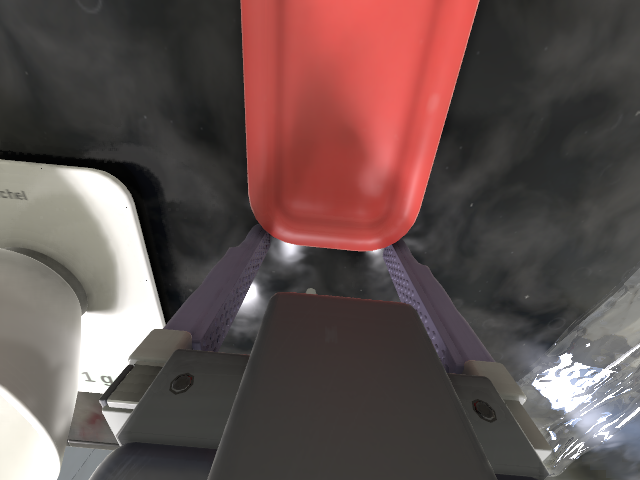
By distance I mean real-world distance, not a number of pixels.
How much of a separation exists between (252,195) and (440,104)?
0.104m

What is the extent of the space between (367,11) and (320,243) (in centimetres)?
11.0

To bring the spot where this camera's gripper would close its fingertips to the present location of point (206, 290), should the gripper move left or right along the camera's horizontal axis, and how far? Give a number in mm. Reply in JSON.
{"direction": "left", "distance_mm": 51}

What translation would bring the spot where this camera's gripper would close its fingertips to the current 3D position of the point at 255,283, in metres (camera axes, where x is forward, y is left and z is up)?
(0.022, 0.057, -0.034)

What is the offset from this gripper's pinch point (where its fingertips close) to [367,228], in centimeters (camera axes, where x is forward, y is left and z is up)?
(-2.7, -2.3, 0.7)

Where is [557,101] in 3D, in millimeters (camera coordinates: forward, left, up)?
(131, -131, 76)

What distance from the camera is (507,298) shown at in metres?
0.188

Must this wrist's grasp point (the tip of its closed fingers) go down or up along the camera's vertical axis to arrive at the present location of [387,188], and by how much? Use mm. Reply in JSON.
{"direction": "up", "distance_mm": 29}

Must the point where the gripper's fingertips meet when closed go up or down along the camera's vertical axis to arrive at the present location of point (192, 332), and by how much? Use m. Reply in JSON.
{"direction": "down", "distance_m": 0.029}

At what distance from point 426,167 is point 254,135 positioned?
0.089m

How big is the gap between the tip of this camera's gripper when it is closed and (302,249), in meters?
0.021

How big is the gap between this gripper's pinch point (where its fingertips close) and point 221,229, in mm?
77

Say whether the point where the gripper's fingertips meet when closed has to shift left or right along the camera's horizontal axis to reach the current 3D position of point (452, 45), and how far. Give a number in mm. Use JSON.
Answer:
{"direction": "right", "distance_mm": 51}

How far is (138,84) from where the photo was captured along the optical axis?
0.134 metres

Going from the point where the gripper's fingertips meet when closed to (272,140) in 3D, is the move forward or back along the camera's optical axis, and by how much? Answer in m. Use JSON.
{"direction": "back", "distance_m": 0.047}

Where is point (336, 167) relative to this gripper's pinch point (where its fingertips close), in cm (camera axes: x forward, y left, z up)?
(-4.1, -0.3, 4.0)

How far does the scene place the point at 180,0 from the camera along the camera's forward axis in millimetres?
118

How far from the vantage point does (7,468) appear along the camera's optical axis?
5.72 inches

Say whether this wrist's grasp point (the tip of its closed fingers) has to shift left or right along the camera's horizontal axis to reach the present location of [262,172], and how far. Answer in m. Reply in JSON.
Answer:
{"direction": "left", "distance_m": 0.036}

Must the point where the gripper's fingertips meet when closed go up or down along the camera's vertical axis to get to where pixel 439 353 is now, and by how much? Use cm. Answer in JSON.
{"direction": "down", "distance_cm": 4.0}
